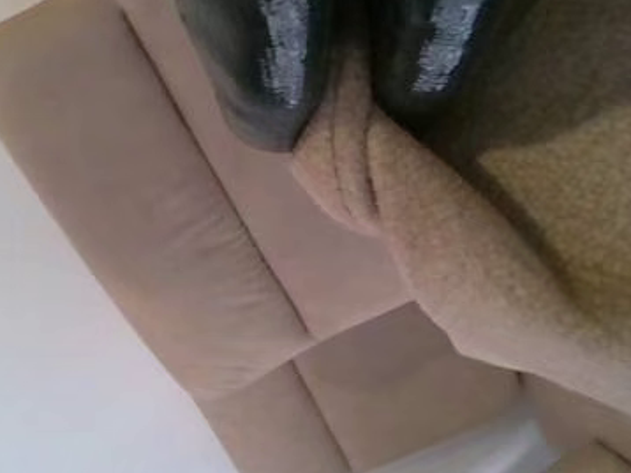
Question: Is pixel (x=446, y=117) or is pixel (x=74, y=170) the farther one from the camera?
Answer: Pixel (x=74, y=170)

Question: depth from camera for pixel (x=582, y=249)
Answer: 8.5 cm

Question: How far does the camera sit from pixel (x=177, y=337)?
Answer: 95.8 cm

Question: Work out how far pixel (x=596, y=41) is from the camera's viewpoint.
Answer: 8.8 cm

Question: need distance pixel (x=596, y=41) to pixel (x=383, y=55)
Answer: 2.9 cm

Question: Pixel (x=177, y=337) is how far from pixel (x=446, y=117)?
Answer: 90.5 cm

